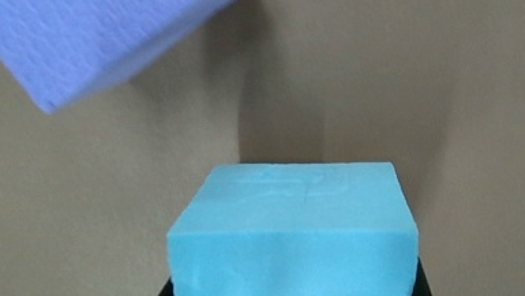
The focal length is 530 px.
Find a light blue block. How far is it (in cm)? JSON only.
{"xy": [293, 257], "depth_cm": 12.9}
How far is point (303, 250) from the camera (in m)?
0.129
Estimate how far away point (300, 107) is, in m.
0.197
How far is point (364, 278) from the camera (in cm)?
13.0
